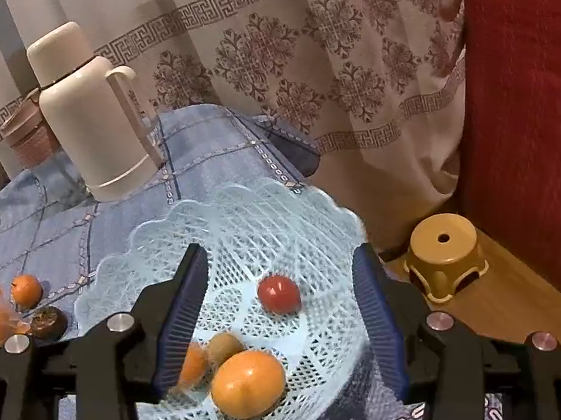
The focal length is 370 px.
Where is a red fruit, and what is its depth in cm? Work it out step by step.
Location: (279, 293)
Opposite edges: (257, 294), (300, 294)
Size in the image = 300 − 257 = 43 px
Real size ≈ 2.9 cm
Distance from the camera = focal length × real size / size in the image = 370 × 2.9 / 43 = 25.0 cm
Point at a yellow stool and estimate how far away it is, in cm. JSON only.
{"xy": [444, 253], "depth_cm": 91.1}
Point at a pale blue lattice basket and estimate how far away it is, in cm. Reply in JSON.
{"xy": [262, 229], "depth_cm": 28.7}
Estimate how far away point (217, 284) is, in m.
0.284
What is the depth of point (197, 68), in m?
0.707
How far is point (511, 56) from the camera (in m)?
0.747
